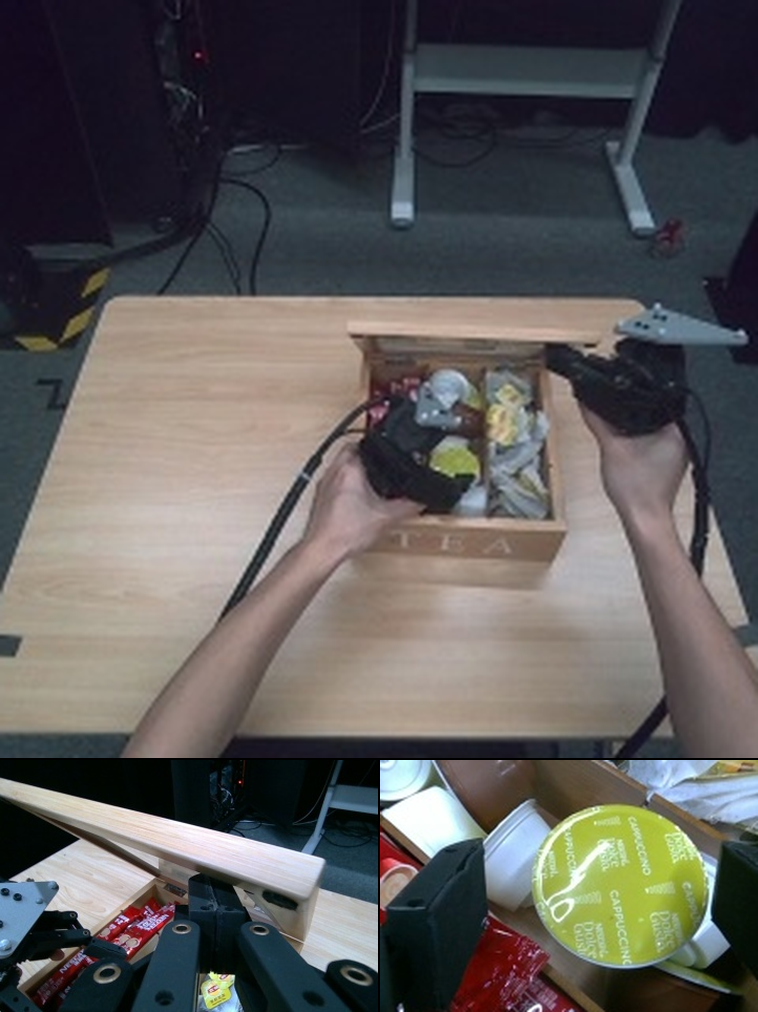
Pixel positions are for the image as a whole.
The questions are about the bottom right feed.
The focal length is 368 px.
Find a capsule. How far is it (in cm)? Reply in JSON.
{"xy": [618, 886], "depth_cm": 10.8}
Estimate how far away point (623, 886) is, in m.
0.11
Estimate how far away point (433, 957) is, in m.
0.06
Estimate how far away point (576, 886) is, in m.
0.11
